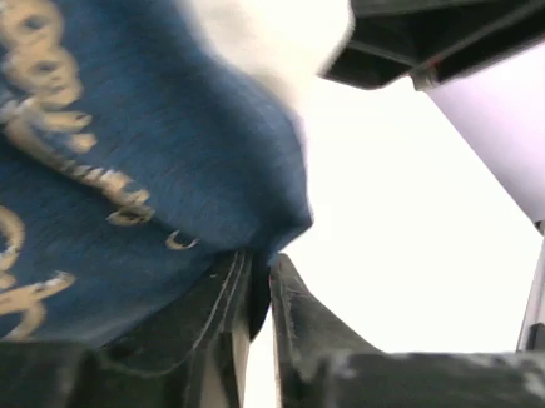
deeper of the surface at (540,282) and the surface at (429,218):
The surface at (540,282).
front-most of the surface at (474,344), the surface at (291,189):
The surface at (291,189).
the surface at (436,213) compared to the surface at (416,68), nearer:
The surface at (416,68).
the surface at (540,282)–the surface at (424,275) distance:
213 millimeters.
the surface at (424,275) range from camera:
459 millimeters.
